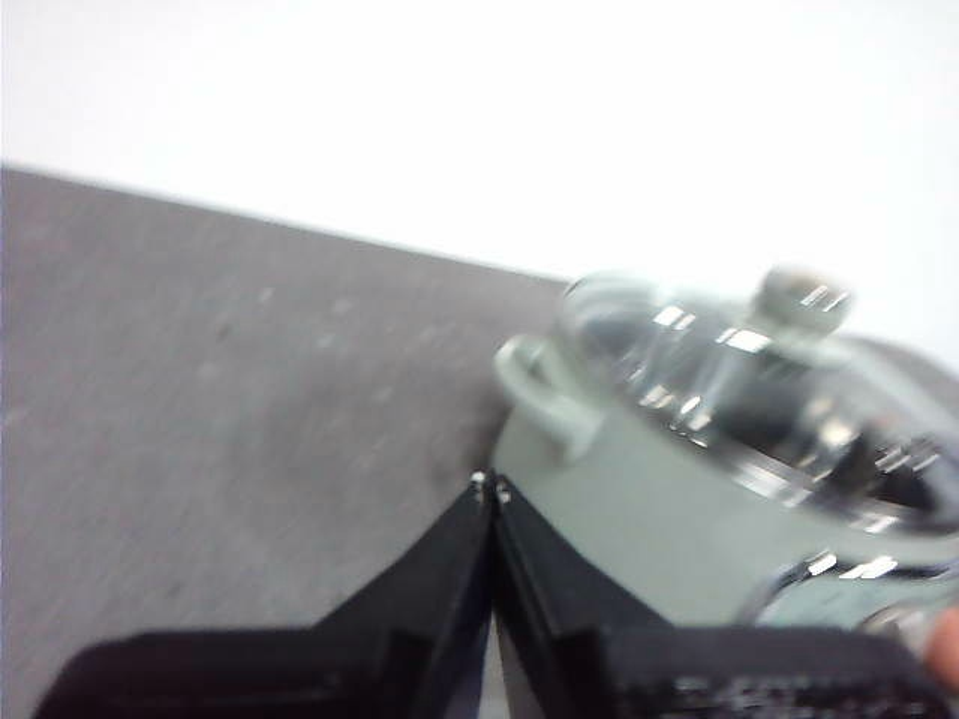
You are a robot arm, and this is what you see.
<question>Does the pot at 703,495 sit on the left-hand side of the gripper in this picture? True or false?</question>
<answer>false</answer>
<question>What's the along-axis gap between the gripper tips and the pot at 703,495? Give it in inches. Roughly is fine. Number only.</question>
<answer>5</answer>
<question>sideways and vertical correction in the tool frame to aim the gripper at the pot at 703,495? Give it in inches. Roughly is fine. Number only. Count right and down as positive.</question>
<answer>(4, 3)</answer>
